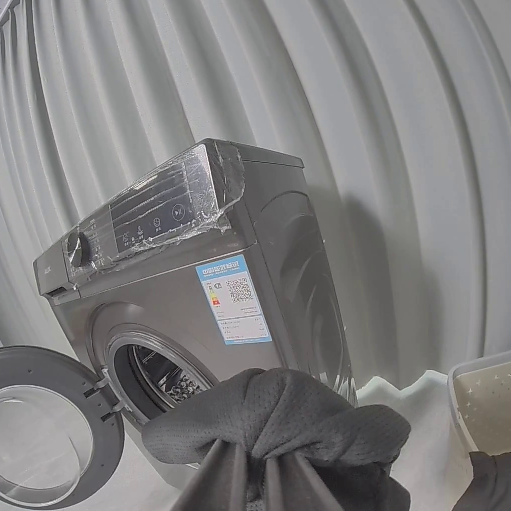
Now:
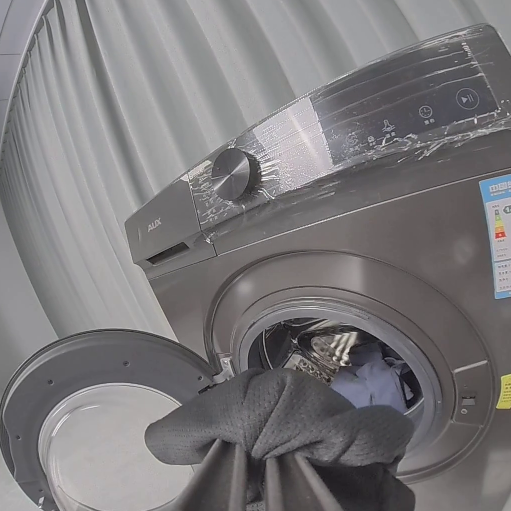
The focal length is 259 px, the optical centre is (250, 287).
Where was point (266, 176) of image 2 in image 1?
[93, 253]
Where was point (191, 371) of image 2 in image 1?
[77, 378]
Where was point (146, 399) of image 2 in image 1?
[45, 397]
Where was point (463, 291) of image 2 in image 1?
[207, 337]
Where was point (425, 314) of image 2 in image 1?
[194, 349]
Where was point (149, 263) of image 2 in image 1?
[48, 296]
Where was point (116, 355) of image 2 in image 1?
[23, 365]
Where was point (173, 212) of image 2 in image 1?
[56, 264]
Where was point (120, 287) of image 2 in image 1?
hidden
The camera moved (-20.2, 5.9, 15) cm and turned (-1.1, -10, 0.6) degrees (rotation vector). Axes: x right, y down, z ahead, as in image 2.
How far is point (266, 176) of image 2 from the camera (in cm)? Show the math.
Same point in image 1: (93, 253)
Lens distortion: too large to triangulate
Depth by eye ~ 26.5 cm
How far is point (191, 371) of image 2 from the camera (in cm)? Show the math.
Same point in image 1: (77, 378)
Lens distortion: too large to triangulate
Depth by eye ~ 43.1 cm
